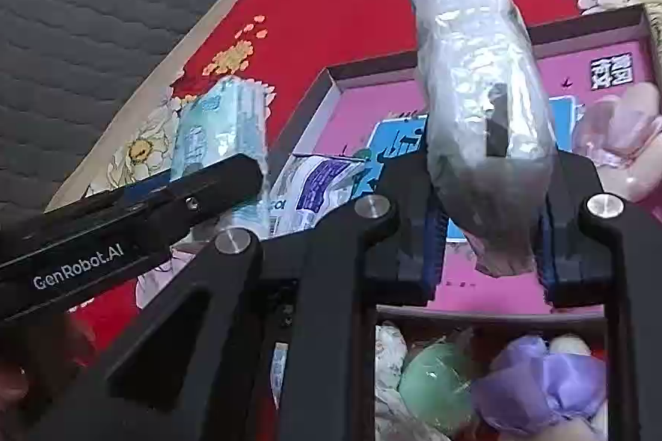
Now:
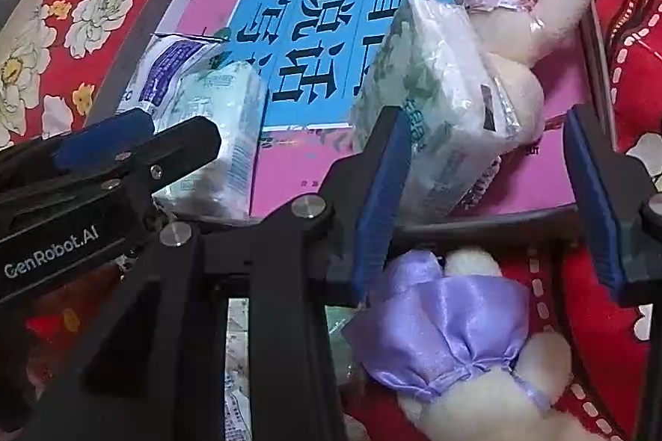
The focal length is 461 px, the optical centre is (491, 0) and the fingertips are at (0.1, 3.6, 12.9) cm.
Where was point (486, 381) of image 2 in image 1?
[570, 428]
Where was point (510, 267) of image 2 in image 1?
[597, 350]
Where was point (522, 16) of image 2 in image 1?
[622, 172]
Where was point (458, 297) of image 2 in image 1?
[557, 368]
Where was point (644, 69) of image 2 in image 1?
out of view
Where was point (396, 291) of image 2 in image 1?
[512, 362]
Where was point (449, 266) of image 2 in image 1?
[552, 347]
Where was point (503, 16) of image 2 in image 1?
[607, 170]
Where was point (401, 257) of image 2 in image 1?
[516, 340]
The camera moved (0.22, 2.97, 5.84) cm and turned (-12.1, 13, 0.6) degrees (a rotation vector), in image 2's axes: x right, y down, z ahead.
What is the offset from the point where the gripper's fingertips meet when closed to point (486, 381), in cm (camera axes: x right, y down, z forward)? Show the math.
Match in image 1: (570, 428)
Lens distortion: too large to triangulate
Estimated depth ≈ 9.9 cm
Right of the camera ≈ -0.1 cm
Down from the camera ≈ 11.1 cm
From the fingertips = (right, down, depth) - fingertips = (-0.1, 11.1, 9.9) - (0.1, 3.6, 12.9) = (-0.2, 7.5, -3.0) cm
Between the fingers? no
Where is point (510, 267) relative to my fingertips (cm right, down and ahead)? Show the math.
Match in image 1: (597, 350)
Lens distortion: too large to triangulate
Estimated depth ≈ 14.5 cm
Right of the camera ≈ 0.7 cm
Down from the camera ≈ 9.6 cm
From the fingertips = (right, down, depth) - fingertips = (0.7, 9.6, 14.5) - (0.1, 3.6, 12.9) = (0.6, 6.0, 1.6) cm
Between the fingers? no
